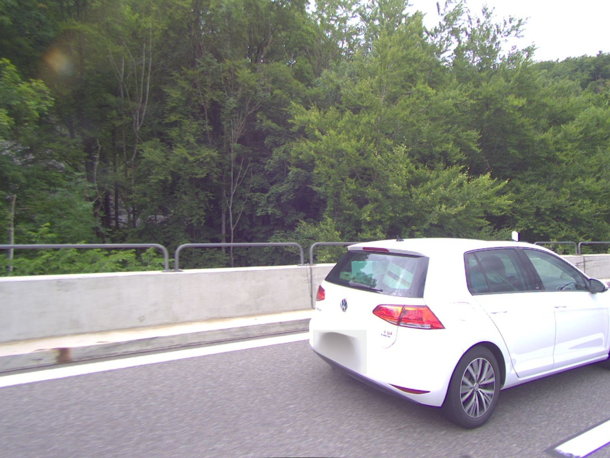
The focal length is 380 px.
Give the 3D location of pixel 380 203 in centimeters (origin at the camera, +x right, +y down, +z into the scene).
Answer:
(251, -82, 1245)

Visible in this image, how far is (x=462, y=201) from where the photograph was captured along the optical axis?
12483mm

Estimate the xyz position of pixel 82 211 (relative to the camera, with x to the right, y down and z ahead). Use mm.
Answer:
(-7881, -605, 13321)

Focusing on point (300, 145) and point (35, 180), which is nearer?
point (300, 145)

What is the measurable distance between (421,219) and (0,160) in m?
15.5

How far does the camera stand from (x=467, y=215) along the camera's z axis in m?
12.9

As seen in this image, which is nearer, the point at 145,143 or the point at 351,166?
the point at 351,166

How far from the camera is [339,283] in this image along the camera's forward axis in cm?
243

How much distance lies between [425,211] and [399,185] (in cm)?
121

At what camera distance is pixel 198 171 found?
615 inches

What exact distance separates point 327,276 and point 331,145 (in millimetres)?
10275

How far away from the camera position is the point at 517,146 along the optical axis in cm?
1946

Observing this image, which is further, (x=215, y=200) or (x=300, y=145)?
(x=215, y=200)

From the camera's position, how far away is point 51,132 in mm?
18656

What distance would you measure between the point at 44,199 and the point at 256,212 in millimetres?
8822

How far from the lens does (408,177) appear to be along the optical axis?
45.4ft

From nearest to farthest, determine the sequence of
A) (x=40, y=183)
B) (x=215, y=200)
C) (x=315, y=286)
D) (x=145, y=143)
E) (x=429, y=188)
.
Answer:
1. (x=315, y=286)
2. (x=429, y=188)
3. (x=40, y=183)
4. (x=145, y=143)
5. (x=215, y=200)

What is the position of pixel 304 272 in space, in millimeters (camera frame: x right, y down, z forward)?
(-2, 271, 2412)

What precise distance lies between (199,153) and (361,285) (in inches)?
577

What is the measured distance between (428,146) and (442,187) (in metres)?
1.97

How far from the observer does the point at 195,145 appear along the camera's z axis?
16.4m

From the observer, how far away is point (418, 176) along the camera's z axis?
13.4 meters

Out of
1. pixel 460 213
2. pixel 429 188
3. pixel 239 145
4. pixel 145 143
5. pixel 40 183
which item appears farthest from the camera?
pixel 239 145
